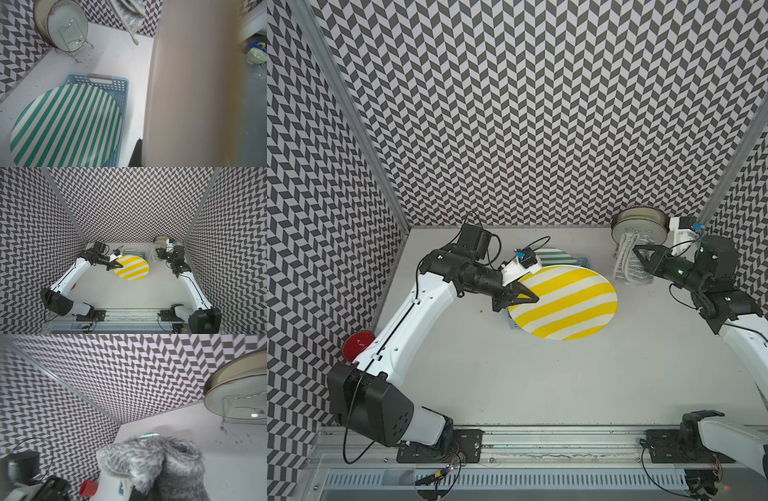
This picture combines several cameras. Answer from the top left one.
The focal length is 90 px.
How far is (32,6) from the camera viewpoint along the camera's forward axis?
0.901 ft

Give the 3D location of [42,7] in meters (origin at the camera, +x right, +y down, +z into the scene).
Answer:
(-0.296, -0.229, 0.287)

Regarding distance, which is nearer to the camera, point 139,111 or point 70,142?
point 70,142

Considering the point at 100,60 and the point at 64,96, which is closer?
the point at 64,96

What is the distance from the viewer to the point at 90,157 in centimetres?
27.5

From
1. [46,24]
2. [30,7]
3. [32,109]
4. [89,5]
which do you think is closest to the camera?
[32,109]

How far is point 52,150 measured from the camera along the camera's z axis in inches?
9.43

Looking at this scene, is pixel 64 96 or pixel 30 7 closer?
pixel 64 96

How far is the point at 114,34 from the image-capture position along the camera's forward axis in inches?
22.33

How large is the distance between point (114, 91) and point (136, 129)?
0.537 feet

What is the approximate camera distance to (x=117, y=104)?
0.366 meters

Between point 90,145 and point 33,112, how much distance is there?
170 mm

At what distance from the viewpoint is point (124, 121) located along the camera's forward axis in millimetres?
320

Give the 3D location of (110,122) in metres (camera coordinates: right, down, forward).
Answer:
(-0.102, 0.115, 0.330)

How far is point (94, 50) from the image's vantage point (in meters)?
0.490

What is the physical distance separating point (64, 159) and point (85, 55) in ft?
1.332

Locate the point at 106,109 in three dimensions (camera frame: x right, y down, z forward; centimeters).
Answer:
(-11.9, 7.5, 34.0)

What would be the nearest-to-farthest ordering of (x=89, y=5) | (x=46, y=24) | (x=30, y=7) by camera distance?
(x=46, y=24) → (x=30, y=7) → (x=89, y=5)

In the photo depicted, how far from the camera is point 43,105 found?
26.0 centimetres

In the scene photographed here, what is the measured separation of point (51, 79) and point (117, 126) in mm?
342

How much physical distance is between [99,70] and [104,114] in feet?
0.685

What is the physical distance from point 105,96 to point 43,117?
17.0 centimetres

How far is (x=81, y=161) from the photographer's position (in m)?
0.260
